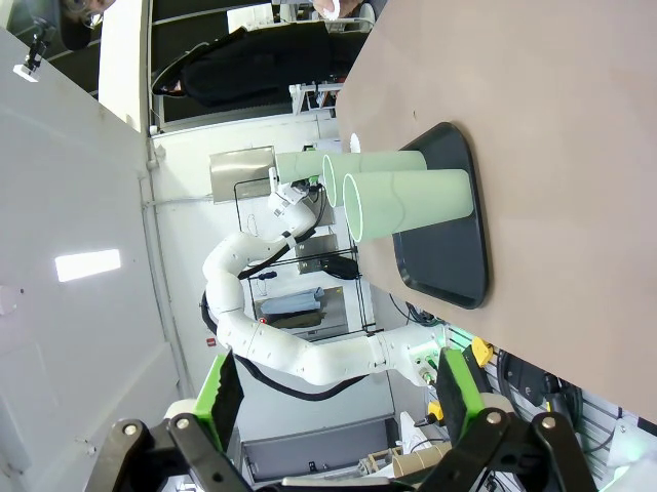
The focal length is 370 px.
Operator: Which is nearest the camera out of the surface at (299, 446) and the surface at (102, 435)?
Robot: surface at (102, 435)
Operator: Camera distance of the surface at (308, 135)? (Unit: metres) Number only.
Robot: 4.32
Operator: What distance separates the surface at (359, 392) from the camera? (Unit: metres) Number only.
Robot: 4.58
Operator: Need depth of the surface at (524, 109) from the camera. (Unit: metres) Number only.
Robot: 0.32
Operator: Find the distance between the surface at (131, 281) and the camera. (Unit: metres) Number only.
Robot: 3.33
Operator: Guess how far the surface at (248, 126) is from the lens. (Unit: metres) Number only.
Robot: 4.24
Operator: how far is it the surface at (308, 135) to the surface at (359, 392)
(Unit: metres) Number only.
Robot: 3.27
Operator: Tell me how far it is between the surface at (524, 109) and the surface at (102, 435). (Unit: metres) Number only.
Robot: 2.95
